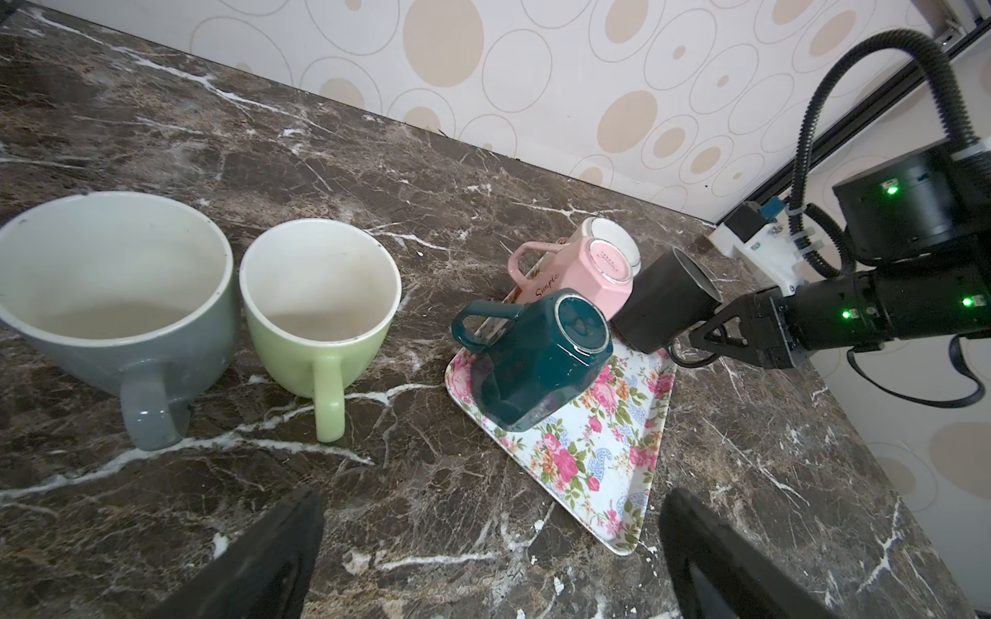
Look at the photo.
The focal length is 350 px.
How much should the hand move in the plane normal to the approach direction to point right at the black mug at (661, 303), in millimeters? 191 right and 76 down
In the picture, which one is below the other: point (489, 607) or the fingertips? Point (489, 607).
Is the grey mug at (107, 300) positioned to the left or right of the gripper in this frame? left
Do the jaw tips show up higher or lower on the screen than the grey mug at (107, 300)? Lower.
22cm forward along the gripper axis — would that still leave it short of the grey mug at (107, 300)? No.
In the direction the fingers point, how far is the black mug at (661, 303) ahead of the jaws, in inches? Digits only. 11.0
